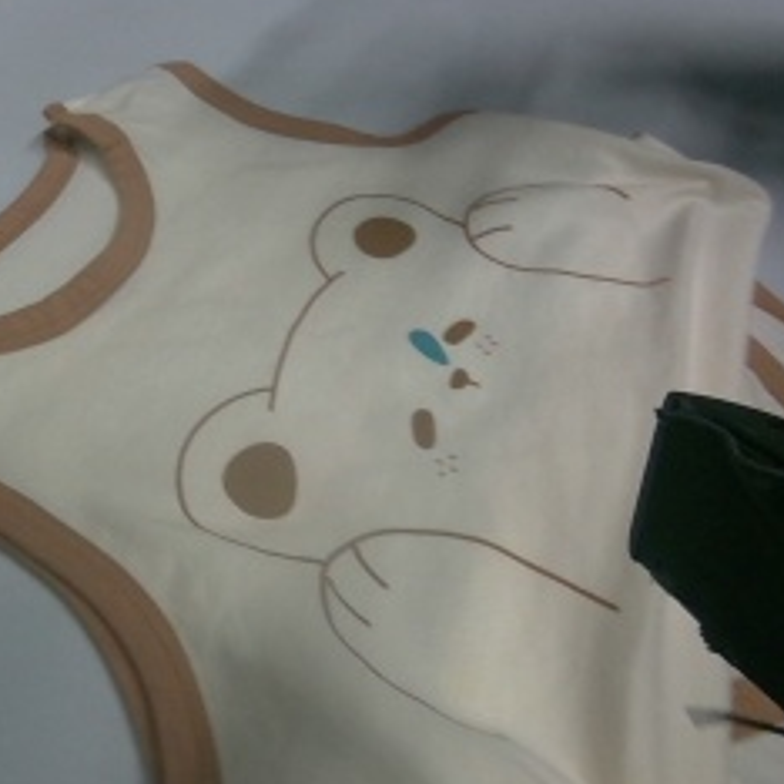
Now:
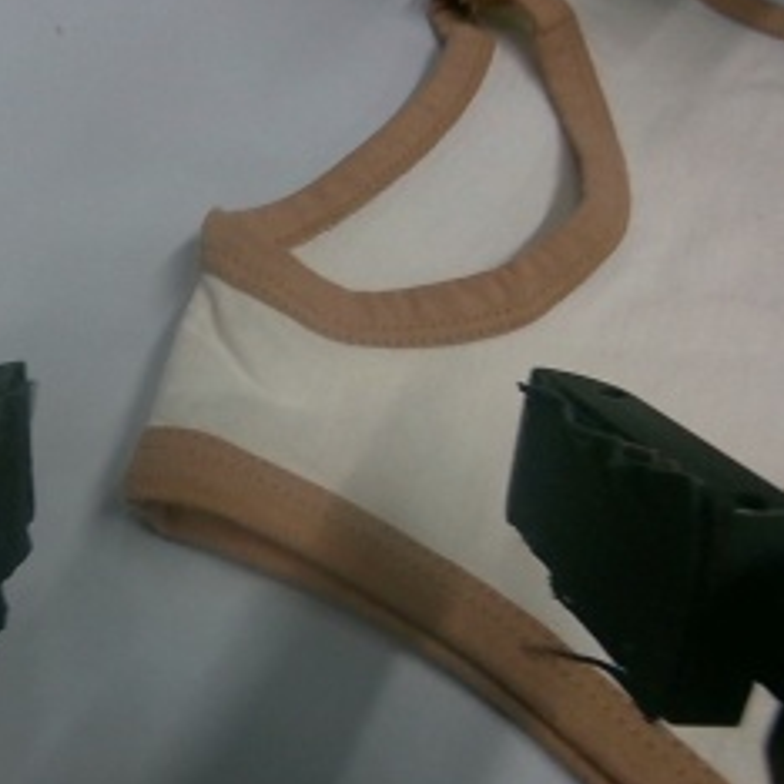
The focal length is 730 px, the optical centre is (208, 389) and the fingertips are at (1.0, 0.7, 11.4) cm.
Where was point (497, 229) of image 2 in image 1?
[58, 278]
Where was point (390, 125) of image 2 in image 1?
out of view
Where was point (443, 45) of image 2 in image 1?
[46, 165]
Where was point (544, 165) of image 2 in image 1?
[103, 233]
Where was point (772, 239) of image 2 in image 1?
[244, 263]
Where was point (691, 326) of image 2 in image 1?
[174, 322]
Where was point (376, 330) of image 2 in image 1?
out of view
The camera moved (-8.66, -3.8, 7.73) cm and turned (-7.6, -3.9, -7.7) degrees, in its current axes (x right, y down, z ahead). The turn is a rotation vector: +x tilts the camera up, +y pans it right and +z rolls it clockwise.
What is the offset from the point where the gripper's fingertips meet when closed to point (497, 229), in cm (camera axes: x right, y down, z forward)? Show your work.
Match in image 1: (58, 278)
Lens distortion: small
Corrected for the turn = (58, 278) rotated by (7.6, 3.9, 7.7) degrees = (128, 162)
Disparity in x = 128 − 497 = -369 px
Pixels from centre = 128 − 208 = -80 px
Depth = (focal length × move right − pixels from centre × move ahead) ÷ disparity = (730 × (-8.66) − (-80) × 7.73) ÷ (-369) = (-6321.8 − (-618.4)) ÷ (-369) = -5703.4 ÷ (-369) = 15.5 cm
Right of the camera = (x − centre x) × depth ÷ focal length = (497 − 208) × 15.5 ÷ 730 = 6.1 cm
Down from the camera = (y − centre y) × depth ÷ focal length = (229 − 389) × 15.5 ÷ 730 = -3.4 cm
Offset = (right, down, depth) − fingertips = (6.1, -3.4, 15.5) − (1.0, 0.7, 11.4) = (5.1, -4.1, 4.1) cm
Between the fingers? no
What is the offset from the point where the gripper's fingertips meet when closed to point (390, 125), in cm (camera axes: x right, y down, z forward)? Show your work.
Match in image 1: out of view, so can't triangulate
Estimated depth ≈ 16.5 cm
Right of the camera = (x − centre x) × depth ÷ focal length = (390 − 208) × 16.5 ÷ 730 = 4.1 cm
Down from the camera = (y − centre y) × depth ÷ focal length = (125 − 389) × 16.5 ÷ 730 = -6.0 cm
Offset = (right, down, depth) − fingertips = (4.1, -6.0, 16.5) − (1.0, 0.7, 11.4) = (3.1, -6.7, 5.1) cm
Between the fingers? no
